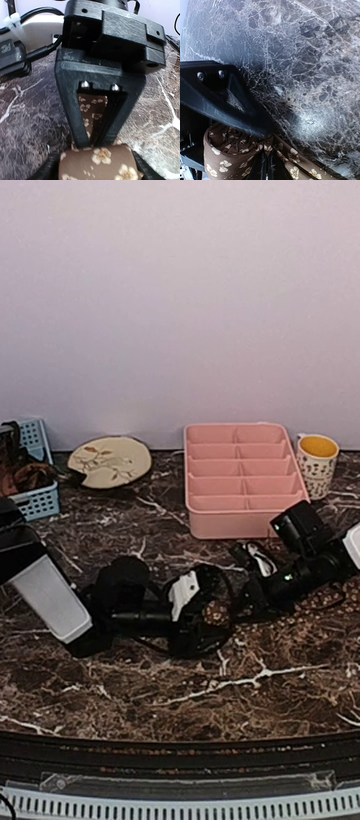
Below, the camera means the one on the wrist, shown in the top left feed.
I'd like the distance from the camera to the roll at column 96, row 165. The camera is 5.8 cm from the roll at column 96, row 165.
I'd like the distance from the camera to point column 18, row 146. The camera is 11.1 cm from point column 18, row 146.
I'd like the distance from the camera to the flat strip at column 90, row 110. The camera is 14.0 cm from the flat strip at column 90, row 110.
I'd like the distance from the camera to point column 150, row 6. The camera is 42.9 cm from point column 150, row 6.
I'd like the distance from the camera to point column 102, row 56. The camera is 7.9 cm from point column 102, row 56.
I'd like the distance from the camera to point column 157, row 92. The camera is 17.5 cm from point column 157, row 92.
